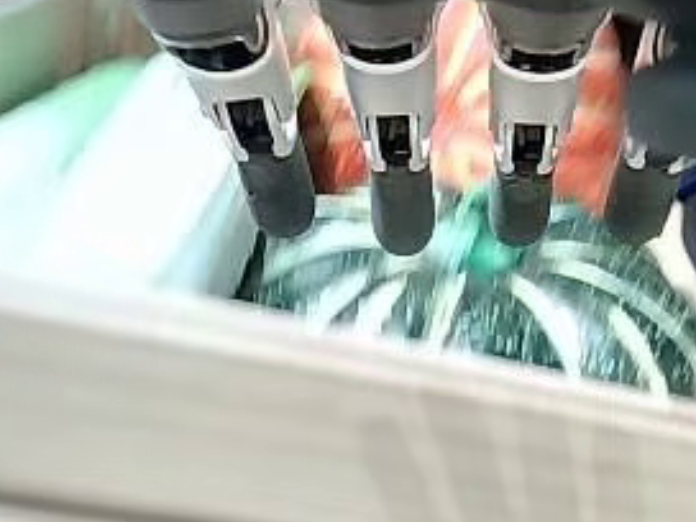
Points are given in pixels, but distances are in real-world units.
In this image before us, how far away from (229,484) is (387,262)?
0.123 metres

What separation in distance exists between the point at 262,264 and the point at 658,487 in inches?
7.23

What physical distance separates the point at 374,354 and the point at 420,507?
0.061 metres

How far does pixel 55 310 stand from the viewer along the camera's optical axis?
236 mm

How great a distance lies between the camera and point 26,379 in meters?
0.246

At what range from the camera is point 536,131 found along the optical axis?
164 mm

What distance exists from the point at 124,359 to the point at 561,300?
17.0 cm

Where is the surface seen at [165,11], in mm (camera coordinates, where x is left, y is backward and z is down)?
(23, -115, -31)

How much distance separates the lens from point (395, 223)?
0.589 feet

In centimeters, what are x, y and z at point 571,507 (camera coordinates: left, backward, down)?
(-7.5, -25.5, 8.3)

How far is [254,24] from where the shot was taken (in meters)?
0.133

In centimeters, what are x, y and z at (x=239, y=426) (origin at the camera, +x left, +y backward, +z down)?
(3.3, -24.9, 5.1)

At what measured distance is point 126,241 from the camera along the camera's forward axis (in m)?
0.296

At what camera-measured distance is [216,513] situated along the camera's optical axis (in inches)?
10.35

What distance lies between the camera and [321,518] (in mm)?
261

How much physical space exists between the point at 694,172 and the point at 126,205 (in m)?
0.229

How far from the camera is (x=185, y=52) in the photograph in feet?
0.452

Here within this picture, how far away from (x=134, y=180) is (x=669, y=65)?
11.19 inches
